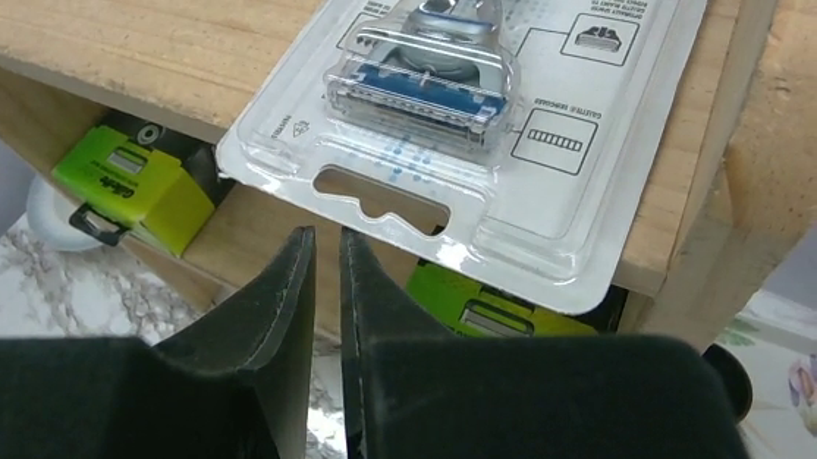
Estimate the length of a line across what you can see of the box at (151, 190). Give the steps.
Physical size ≈ 10.9 cm
Endpoints: (72, 151), (208, 219)
Apparent size = √((208 − 72)² + (219 − 151)²) = 152 px
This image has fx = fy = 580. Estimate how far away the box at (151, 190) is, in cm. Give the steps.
Depth = focal length × physical size ÷ apparent size = 580 × 10.9 ÷ 152 = 41.6 cm
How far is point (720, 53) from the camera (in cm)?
14.1
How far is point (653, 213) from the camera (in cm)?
12.2
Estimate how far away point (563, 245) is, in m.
0.121
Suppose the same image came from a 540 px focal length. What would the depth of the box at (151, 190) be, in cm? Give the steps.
Depth = focal length × physical size ÷ apparent size = 540 × 10.9 ÷ 152 = 38.7 cm
